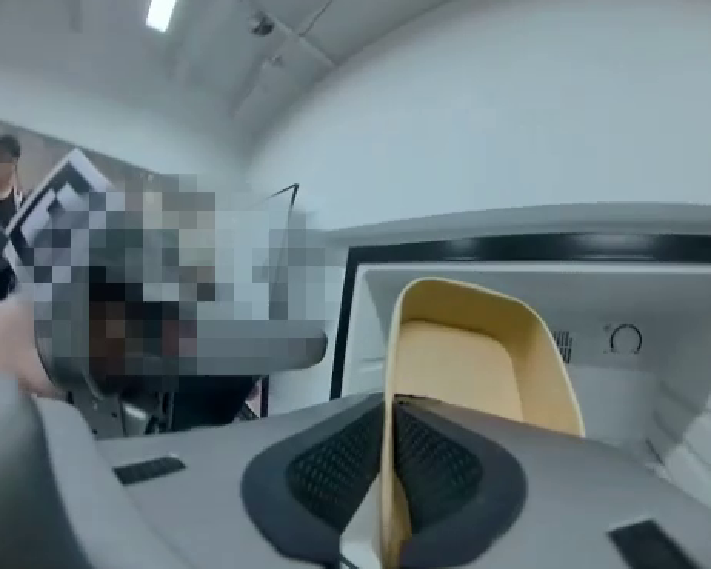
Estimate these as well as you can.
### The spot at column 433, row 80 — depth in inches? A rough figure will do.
32 in.

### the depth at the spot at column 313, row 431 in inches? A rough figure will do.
3 in.

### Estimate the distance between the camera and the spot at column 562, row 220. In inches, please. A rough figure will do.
20 in.

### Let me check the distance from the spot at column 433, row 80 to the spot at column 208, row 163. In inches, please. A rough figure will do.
112 in.

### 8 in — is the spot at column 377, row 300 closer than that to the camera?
Nope.

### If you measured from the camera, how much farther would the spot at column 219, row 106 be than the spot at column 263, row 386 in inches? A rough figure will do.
53 in.

